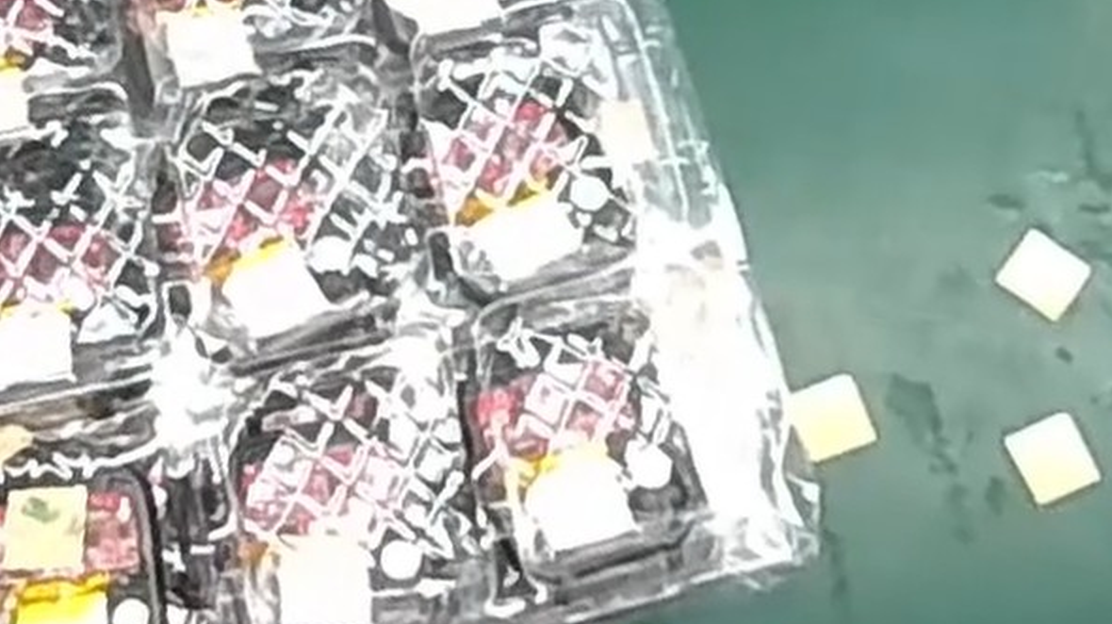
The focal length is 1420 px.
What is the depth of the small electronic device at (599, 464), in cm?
26.8
